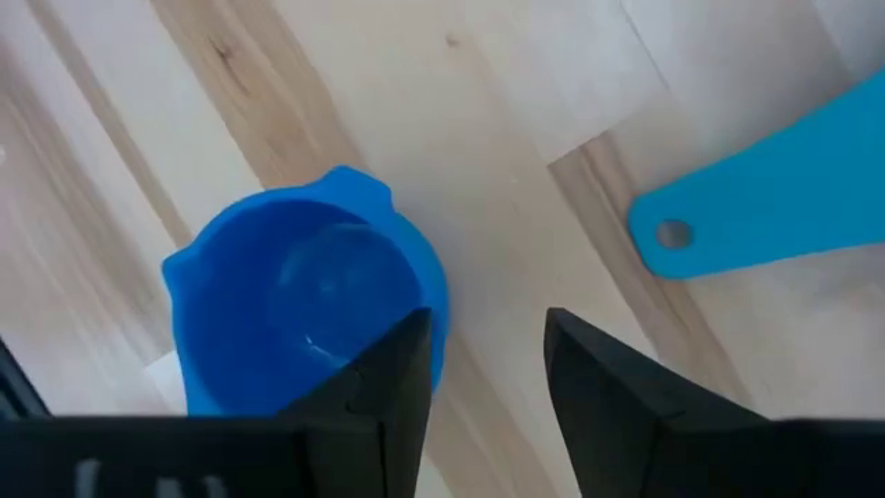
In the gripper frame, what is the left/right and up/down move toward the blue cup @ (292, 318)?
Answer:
The alignment correction needed for the blue cup @ (292, 318) in the end effector's frame is 2.5 in left and 0.8 in down.
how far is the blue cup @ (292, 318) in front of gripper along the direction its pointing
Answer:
The approach depth from the fingertips to the blue cup @ (292, 318) is about 1.6 in.
